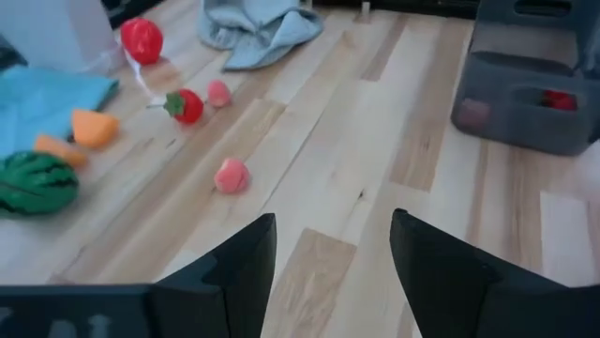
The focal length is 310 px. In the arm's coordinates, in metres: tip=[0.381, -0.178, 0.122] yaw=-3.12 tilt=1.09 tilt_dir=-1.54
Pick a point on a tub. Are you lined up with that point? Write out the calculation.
Tub: pixel (528, 99)
Where the gripper would land if lowered vertically: (322, 331)
Error right in the image: about 0.186 m
Error up in the image: about 0.167 m
Image right, in the arm's axes = (cos(yaw), sin(yaw)) = (cos(-3.12), sin(-3.12)) = (-1.000, -0.022)
Image up, in the arm's axes = (-sin(yaw), cos(yaw)) = (0.022, -1.000)
Move = error right * image right + error up * image up = 0.186 * (-1.000, -0.022) + 0.167 * (0.022, -1.000) = (-0.182, -0.171) m
New position = tip + move = (0.381, -0.178) + (-0.182, -0.171) = (0.199, -0.349) m
Distance to move = sqrt((-0.182)^2 + (-0.171)^2) = 0.250 m
Lined up (within 0.02 m)? 0.250 >= 0.02, so no
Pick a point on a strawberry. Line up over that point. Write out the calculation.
Strawberry: pixel (187, 105)
Where the gripper would land if lowered vertically: (322, 331)
Error right in the image: about -0.143 m
Error up in the image: about 0.222 m
Image right, in the arm's axes = (cos(yaw), sin(yaw)) = (cos(-3.12), sin(-3.12)) = (-1.000, -0.022)
Image up, in the arm's axes = (-sin(yaw), cos(yaw)) = (0.022, -1.000)
Move = error right * image right + error up * image up = -0.143 * (-1.000, -0.022) + 0.222 * (0.022, -1.000) = (0.148, -0.219) m
New position = tip + move = (0.381, -0.178) + (0.148, -0.219) = (0.529, -0.397) m
Distance to move = sqrt(0.148^2 + (-0.219)^2) = 0.264 m
Lined up already (within 0.02 m)? 0.264 >= 0.02, so no
